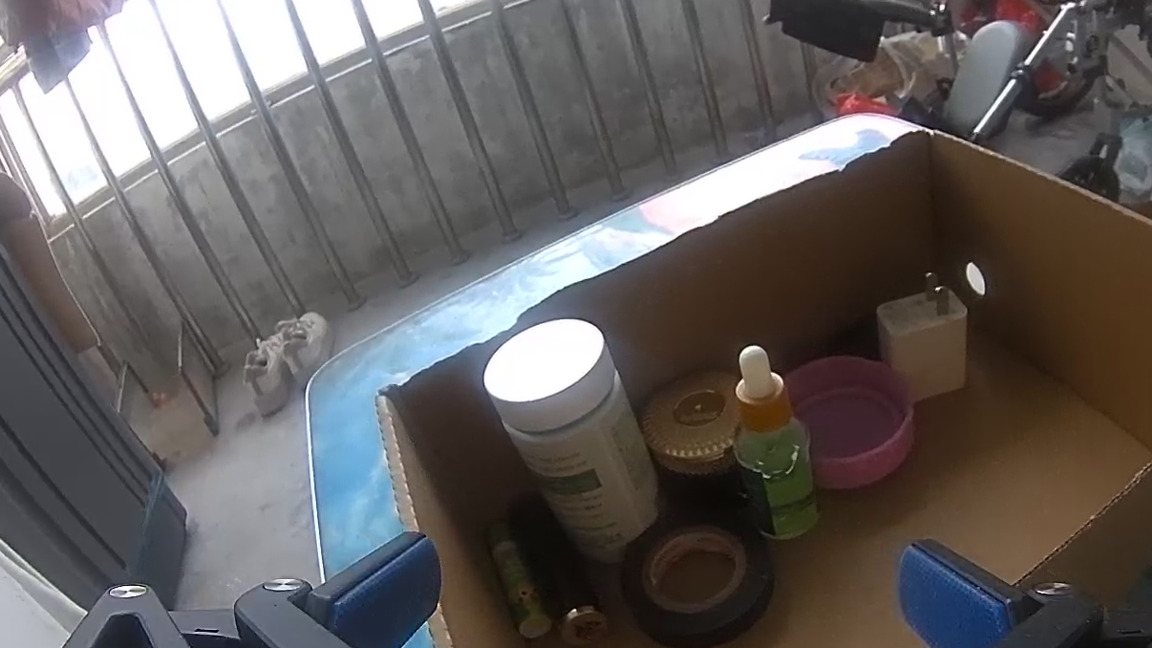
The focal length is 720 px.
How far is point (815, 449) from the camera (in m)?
0.328
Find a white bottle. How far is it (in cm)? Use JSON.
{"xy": [552, 385], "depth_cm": 26.4}
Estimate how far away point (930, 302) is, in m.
0.342
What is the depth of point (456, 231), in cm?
175.7
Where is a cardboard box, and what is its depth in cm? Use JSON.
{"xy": [1067, 463], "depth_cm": 29.7}
